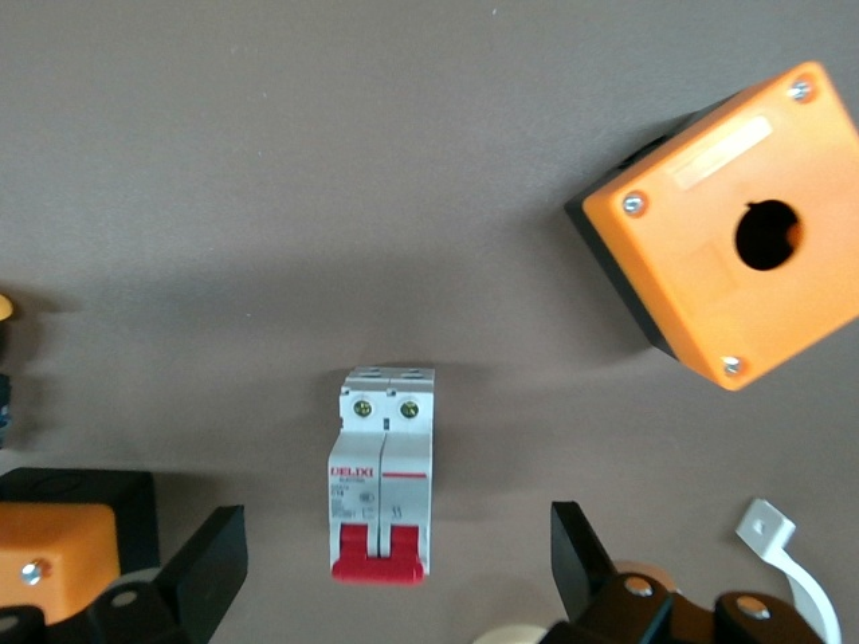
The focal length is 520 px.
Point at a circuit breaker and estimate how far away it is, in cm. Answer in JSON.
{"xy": [380, 462], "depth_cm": 17.9}
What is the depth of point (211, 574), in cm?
12.5
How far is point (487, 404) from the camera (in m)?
0.240
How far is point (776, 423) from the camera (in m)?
0.239
